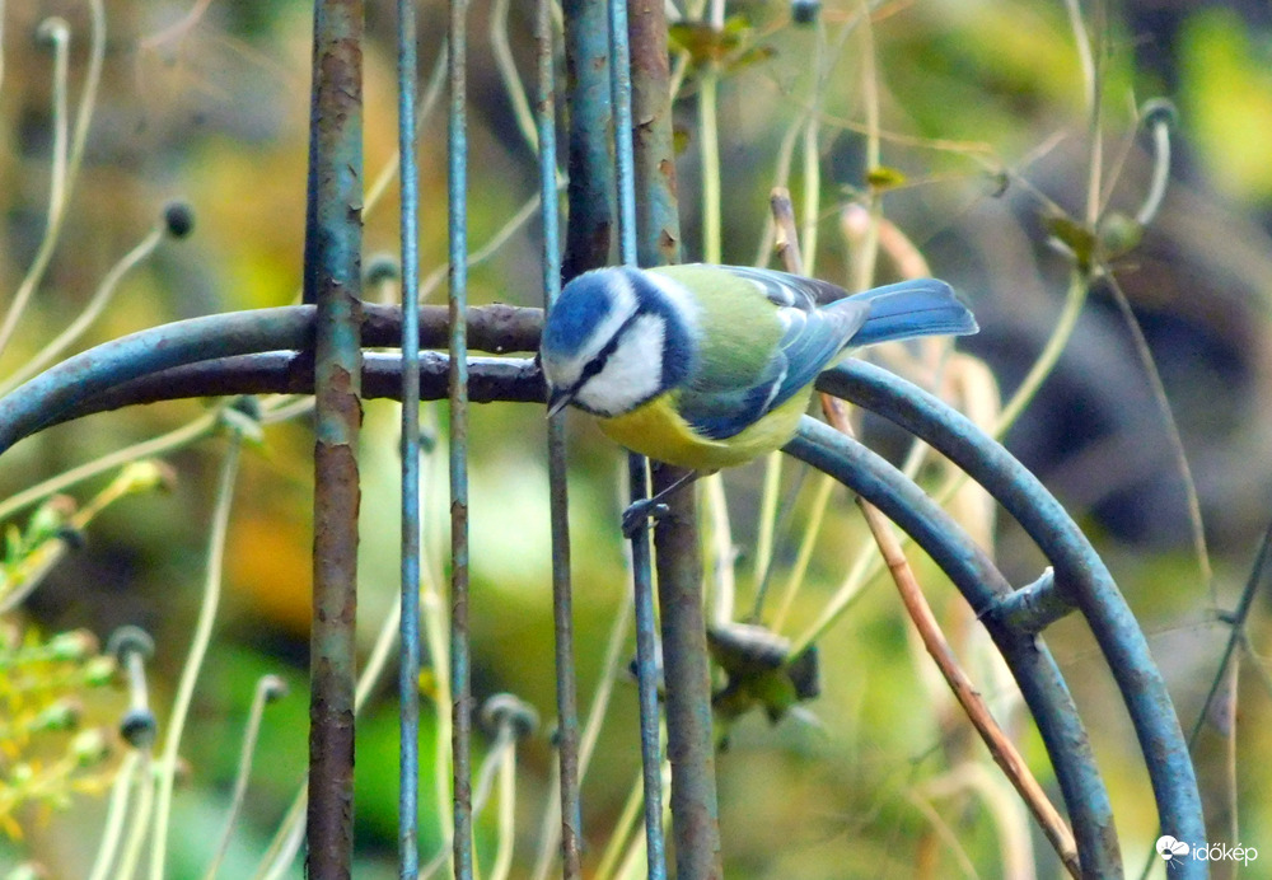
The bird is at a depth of 53.2 cm.
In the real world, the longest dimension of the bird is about 10.6 cm.
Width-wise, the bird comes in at 5.0 cm.
